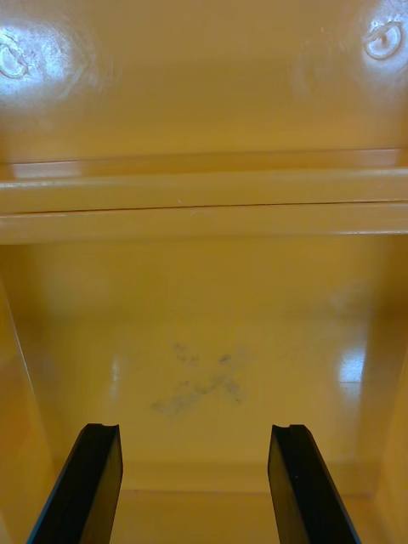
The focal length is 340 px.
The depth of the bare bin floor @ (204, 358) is 260 mm.
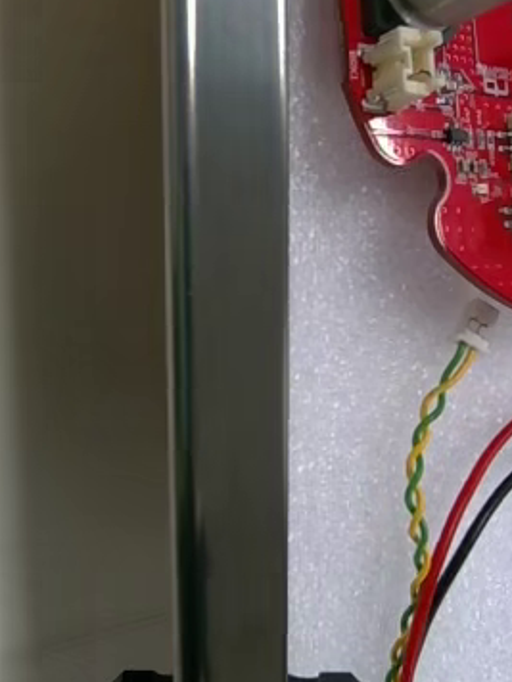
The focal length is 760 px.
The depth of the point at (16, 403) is 121 mm.
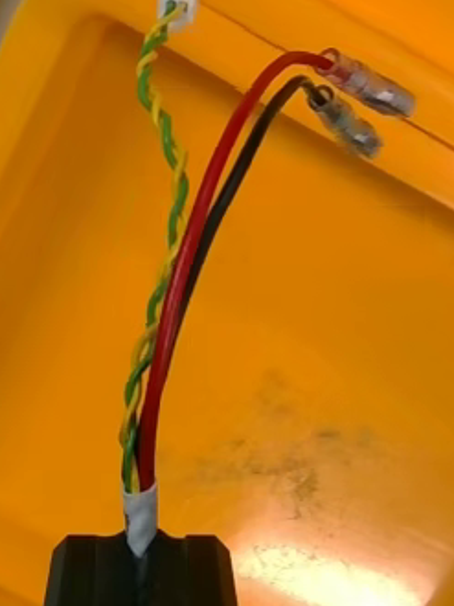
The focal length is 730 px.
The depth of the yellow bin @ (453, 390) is 319 mm.
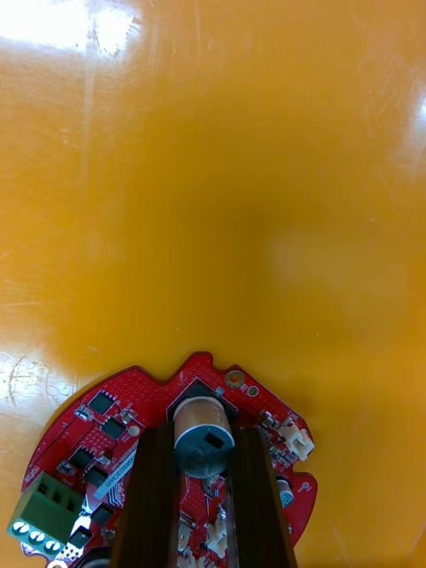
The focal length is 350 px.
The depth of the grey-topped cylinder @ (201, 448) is 93 mm.
